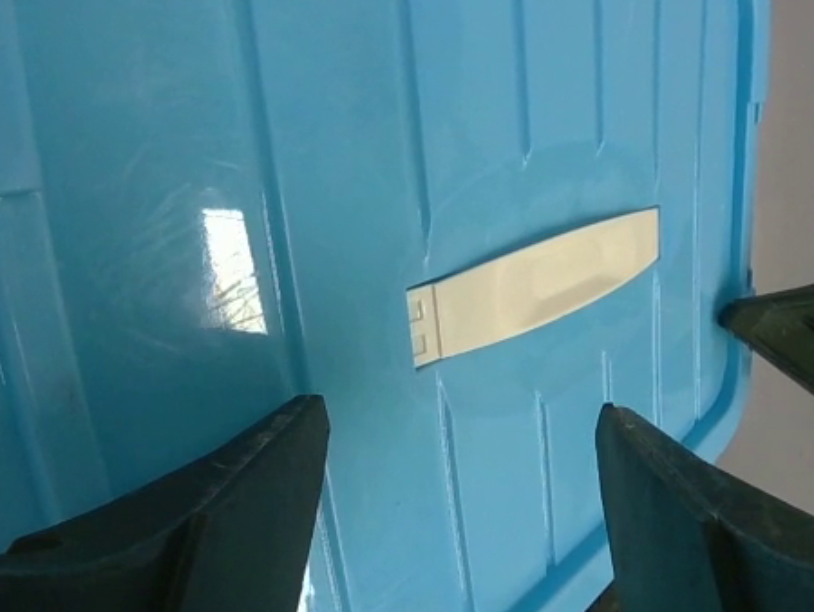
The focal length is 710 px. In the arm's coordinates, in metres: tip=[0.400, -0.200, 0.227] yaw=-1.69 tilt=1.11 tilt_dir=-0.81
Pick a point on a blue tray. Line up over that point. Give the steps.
Blue tray: pixel (198, 124)
Where the gripper would land: (374, 395)
Error right in the image ≈ -0.046 m
Error up in the image ≈ 0.055 m
Image right, in the arm's axes = (cos(yaw), sin(yaw)) = (cos(-1.69), sin(-1.69)) = (-0.119, -0.993)
Image up, in the arm's axes = (-sin(yaw), cos(yaw)) = (0.993, -0.119)
Move = error right · image right + error up · image up = -0.046 · (-0.119, -0.993) + 0.055 · (0.993, -0.119) = (0.060, 0.039) m
New position = tip + move = (0.400, -0.200) + (0.060, 0.039) = (0.460, -0.161) m
Distance to move = √(0.060² + 0.039²) = 0.072 m
Lined up to begin with (within 0.02 m)? 0.072 ≥ 0.02, so no
